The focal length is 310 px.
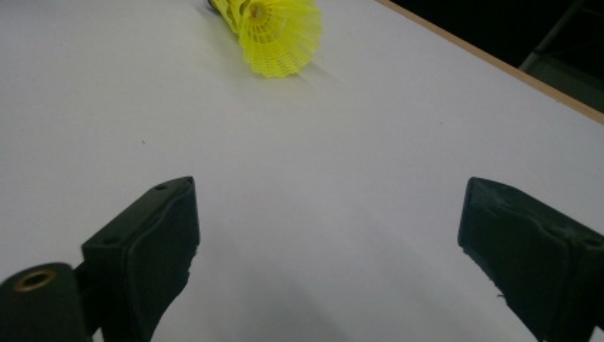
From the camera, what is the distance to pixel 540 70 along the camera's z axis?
4.450 ft

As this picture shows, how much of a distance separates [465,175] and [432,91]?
0.10 m

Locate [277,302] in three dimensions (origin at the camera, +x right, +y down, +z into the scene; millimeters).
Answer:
(-10, 54, 127)

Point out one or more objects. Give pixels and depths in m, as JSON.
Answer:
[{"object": "shuttlecock", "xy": [277, 26], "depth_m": 0.242}]

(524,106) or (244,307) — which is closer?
(244,307)

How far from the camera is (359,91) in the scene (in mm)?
253

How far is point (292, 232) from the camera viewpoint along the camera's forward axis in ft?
0.49

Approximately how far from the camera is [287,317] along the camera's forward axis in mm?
124

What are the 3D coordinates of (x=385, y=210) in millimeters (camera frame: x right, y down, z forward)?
(47, 22, 173)

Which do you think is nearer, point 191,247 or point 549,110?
point 191,247

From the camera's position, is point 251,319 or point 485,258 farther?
point 251,319

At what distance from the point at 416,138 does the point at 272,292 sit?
0.510 ft

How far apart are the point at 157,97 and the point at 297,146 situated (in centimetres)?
9.4

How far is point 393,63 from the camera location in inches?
11.99

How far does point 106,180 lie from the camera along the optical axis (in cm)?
14.9

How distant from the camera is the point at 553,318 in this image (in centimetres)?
6.4

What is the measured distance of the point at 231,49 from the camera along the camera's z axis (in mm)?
257

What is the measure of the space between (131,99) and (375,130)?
0.531 feet
